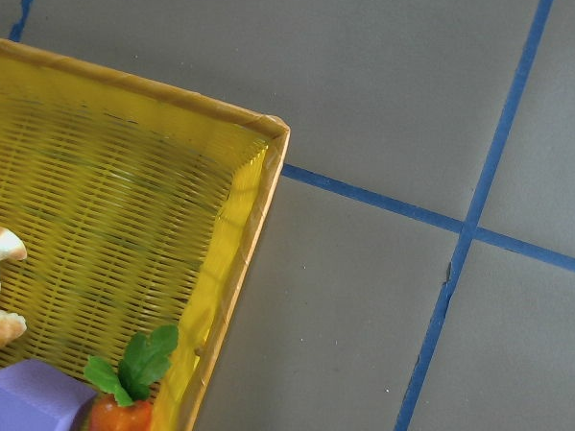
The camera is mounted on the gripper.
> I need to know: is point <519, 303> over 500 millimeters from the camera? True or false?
False
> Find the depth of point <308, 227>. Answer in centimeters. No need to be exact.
35 centimeters
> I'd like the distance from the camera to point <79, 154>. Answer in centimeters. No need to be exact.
35 centimeters
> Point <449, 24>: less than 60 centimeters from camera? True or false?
True
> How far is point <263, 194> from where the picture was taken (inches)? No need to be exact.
12 inches
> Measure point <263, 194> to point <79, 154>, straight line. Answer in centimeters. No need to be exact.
16 centimeters
